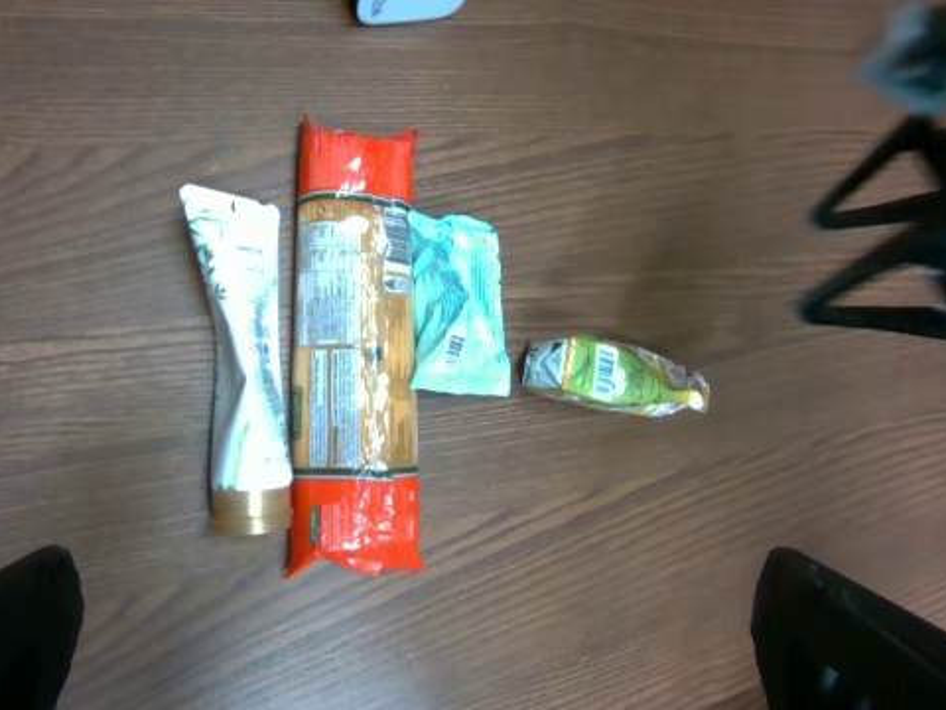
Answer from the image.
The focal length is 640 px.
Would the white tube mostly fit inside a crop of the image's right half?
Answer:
No
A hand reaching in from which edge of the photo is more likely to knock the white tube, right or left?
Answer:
Left
